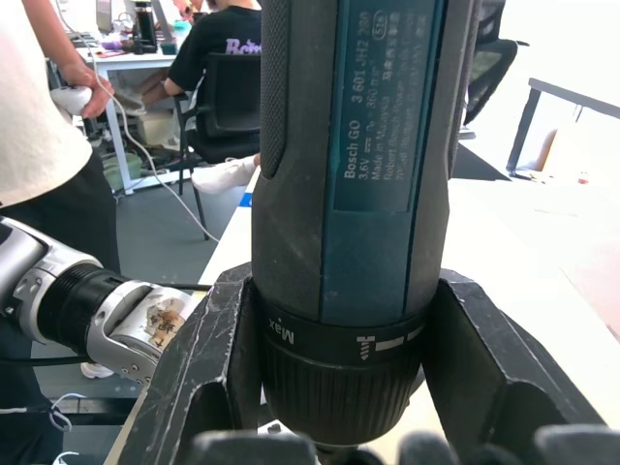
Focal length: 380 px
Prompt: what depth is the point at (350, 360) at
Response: 2.8 inches.

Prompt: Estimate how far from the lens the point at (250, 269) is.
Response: 3.3 inches.

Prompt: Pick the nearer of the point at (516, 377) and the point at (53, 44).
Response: The point at (516, 377).

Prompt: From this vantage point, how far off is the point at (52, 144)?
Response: 25.9 inches.

